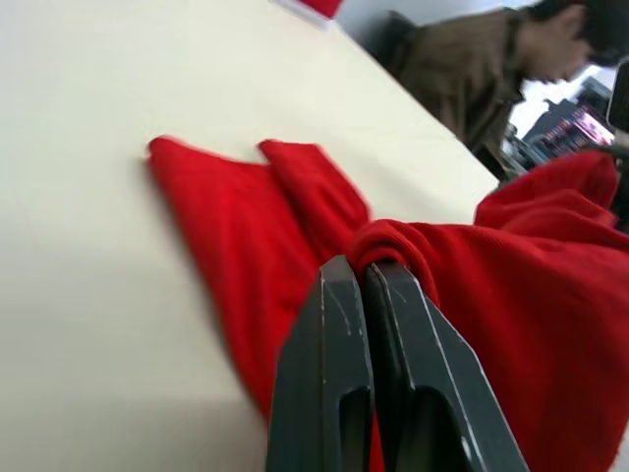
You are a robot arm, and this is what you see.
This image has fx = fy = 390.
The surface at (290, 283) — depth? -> roughly 17.6 cm
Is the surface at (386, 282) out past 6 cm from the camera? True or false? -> true
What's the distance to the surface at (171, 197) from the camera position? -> roughly 18.4 cm
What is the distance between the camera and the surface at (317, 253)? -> roughly 21.3 cm
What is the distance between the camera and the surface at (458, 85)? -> roughly 90.8 cm
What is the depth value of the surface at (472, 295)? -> roughly 10.4 cm
